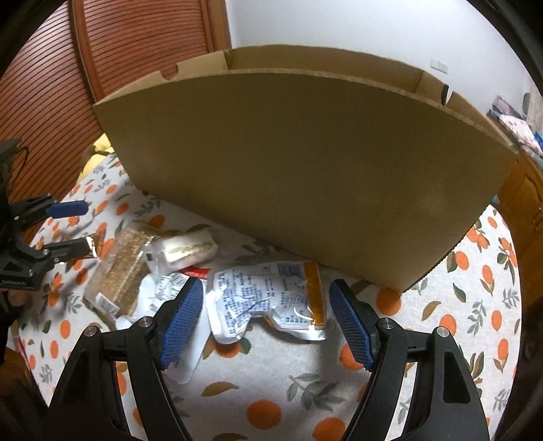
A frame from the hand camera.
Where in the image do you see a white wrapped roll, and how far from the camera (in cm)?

(188,253), 14.0 centimetres

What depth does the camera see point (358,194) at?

8.0 centimetres or so.

